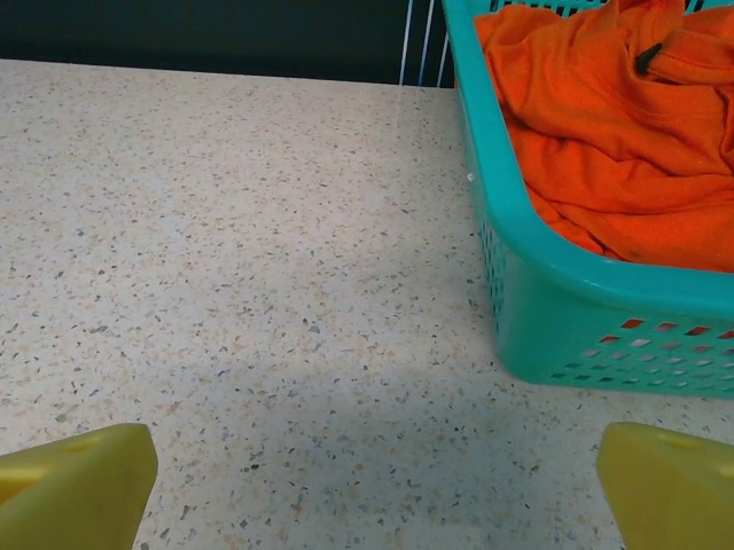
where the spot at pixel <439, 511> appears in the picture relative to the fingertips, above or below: below
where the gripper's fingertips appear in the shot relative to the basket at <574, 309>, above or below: below
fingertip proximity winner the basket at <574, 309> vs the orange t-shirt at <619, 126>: the basket
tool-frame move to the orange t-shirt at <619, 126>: right by 5.1 inches; up by 1.6 inches; forward by 7.0 inches
